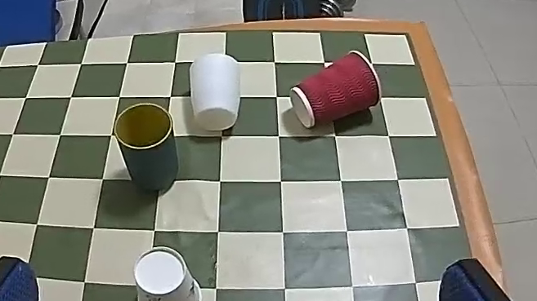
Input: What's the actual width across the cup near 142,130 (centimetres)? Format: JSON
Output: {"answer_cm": 6.2}
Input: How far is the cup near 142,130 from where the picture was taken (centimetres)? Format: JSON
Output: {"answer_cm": 59.6}
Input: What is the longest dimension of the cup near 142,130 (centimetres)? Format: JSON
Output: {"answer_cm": 11.0}
